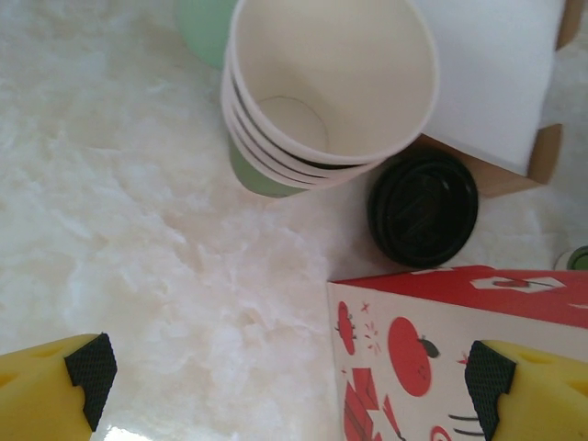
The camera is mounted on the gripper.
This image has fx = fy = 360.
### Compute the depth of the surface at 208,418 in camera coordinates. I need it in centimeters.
About 26.1 cm from the camera.

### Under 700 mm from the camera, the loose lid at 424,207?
Yes

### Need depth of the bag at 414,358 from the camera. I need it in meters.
Its depth is about 0.179 m.

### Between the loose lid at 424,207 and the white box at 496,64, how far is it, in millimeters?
About 143 mm apart.

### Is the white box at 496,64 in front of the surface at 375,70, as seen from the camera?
No

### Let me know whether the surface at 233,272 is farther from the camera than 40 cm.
No

